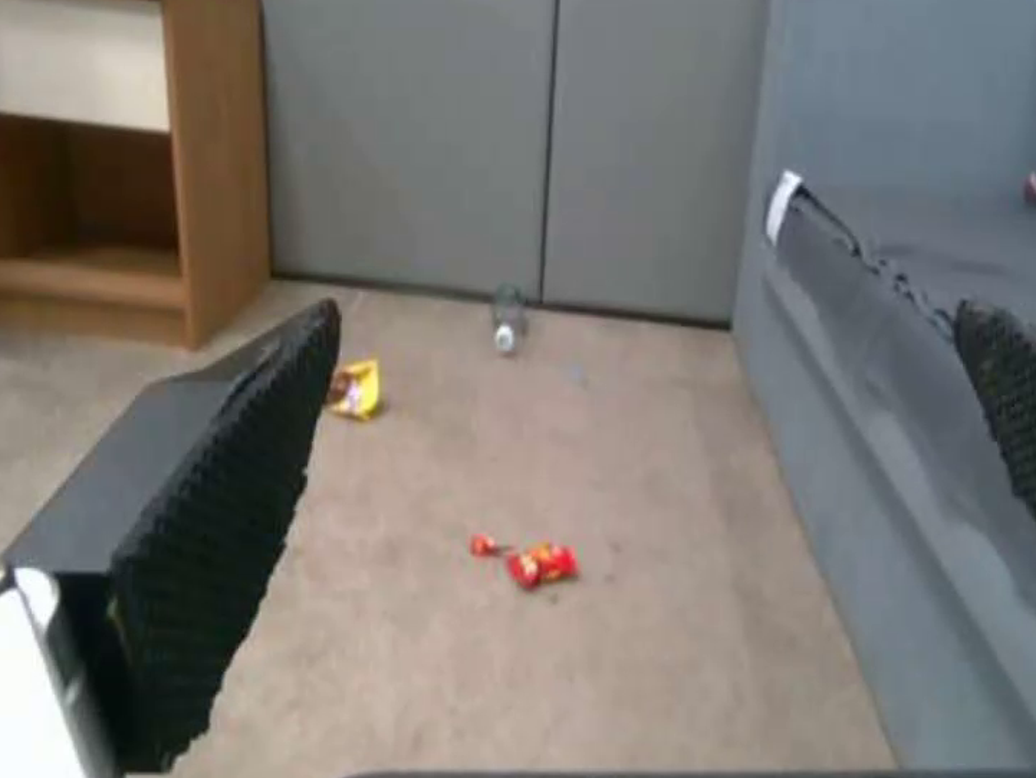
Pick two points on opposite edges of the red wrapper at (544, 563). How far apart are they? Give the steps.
Real size ≈ 7.6 cm
Edges: (510, 573), (574, 556)
Size in the image = sqrt((574 - 510)^2 + (573 - 556)^2) = 66 px
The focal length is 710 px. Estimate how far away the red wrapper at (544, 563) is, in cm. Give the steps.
Distance = focal length * real size / size in the image = 710 * 7.6 / 66 = 81.8 cm
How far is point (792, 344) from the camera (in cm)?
100.5
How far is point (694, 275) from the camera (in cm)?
153.8
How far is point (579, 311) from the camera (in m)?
1.547
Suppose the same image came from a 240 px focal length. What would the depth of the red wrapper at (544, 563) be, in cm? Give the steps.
Distance = focal length * real size / size in the image = 240 * 7.6 / 66 = 27.6 cm
